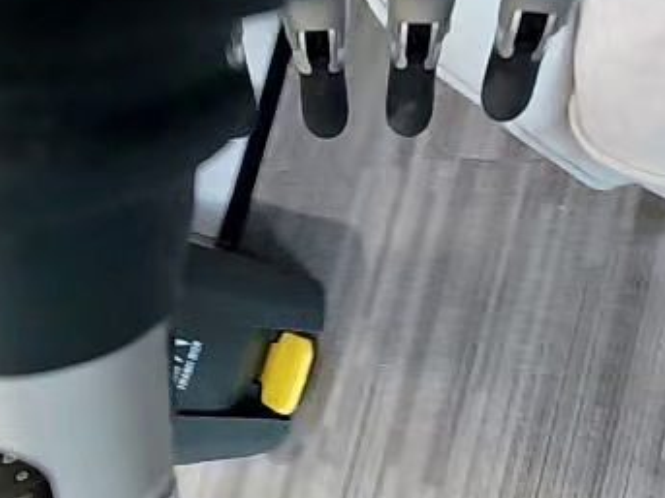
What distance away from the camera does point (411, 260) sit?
81.7 cm

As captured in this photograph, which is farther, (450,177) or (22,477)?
(450,177)

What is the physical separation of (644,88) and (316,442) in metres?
0.66

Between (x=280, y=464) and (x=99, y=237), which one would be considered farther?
(x=280, y=464)

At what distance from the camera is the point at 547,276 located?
70.3cm

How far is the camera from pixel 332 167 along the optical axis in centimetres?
94.7

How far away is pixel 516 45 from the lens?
0.488 ft

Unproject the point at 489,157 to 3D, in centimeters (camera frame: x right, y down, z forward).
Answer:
(19.7, -11.5, 78.4)

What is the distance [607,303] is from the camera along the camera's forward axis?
66.0 cm

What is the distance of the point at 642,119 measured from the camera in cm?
30.1

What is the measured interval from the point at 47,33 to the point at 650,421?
2.223 ft

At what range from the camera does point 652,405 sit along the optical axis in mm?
613

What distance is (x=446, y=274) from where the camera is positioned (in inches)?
30.73

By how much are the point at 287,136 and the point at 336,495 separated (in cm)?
56.6

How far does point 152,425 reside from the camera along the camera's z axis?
0.08 m

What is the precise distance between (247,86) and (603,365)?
2.166 feet

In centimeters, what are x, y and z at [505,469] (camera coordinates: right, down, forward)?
(18.7, 24.0, 68.0)

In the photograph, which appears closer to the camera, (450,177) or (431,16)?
(431,16)

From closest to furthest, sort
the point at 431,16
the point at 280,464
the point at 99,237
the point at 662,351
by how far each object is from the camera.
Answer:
the point at 99,237
the point at 431,16
the point at 662,351
the point at 280,464

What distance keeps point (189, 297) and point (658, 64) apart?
23.51 inches

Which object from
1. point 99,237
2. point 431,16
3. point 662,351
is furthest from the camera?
point 662,351

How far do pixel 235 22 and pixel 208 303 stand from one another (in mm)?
748

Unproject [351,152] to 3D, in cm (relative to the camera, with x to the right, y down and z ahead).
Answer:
(2.9, -14.7, 92.8)
